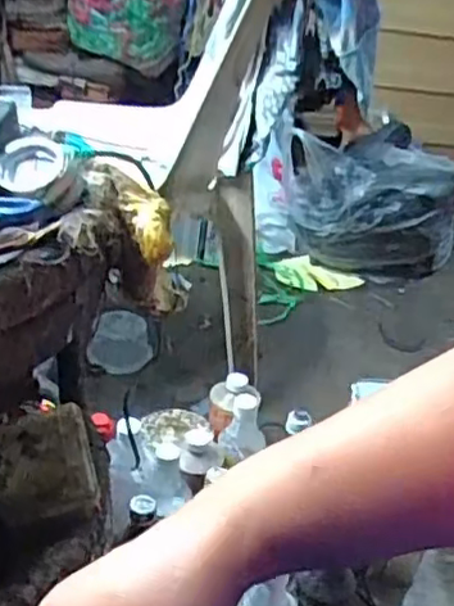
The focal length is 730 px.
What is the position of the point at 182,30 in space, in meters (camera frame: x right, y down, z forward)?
(-0.102, -0.615, 1.809)

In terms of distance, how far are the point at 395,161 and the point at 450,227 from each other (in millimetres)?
204

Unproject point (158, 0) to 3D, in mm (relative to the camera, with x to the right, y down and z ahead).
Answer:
(-148, -638, 1704)

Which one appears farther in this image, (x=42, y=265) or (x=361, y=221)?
(x=361, y=221)

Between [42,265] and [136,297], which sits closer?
[42,265]

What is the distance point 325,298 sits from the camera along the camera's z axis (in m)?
1.581

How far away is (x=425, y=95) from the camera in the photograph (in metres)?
1.819

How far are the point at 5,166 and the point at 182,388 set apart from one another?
832mm

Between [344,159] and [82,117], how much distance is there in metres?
0.618

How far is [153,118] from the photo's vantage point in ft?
4.156

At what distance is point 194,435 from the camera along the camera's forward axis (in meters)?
0.951

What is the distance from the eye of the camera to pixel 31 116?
1.228 metres

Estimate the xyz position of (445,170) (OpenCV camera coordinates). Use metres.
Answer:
(0.482, -0.285, 1.688)

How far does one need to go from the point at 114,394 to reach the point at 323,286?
58.0cm

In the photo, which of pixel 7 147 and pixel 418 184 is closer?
pixel 7 147

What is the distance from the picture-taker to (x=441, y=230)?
1.696m

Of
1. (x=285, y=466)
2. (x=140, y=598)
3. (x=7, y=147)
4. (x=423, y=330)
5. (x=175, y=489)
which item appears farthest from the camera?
(x=423, y=330)

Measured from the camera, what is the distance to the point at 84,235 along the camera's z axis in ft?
1.596

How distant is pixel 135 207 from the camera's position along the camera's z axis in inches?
21.87

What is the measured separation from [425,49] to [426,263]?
19.14 inches

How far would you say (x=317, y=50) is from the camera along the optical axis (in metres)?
0.960

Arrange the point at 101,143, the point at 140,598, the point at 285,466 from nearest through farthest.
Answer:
the point at 140,598 < the point at 285,466 < the point at 101,143

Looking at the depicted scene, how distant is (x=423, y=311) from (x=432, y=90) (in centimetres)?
58.8
